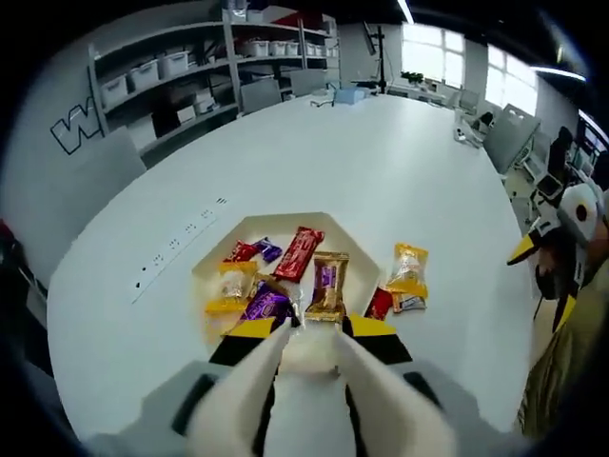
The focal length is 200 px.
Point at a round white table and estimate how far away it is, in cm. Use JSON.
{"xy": [381, 162], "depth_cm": 42.1}
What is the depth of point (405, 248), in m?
0.23
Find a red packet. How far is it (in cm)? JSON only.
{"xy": [381, 302], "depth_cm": 19.1}
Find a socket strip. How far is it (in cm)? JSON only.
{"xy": [176, 243], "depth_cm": 29.2}
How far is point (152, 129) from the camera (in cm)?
134.5
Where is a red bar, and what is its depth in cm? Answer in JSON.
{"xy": [299, 252], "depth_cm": 23.6}
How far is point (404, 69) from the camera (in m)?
3.30
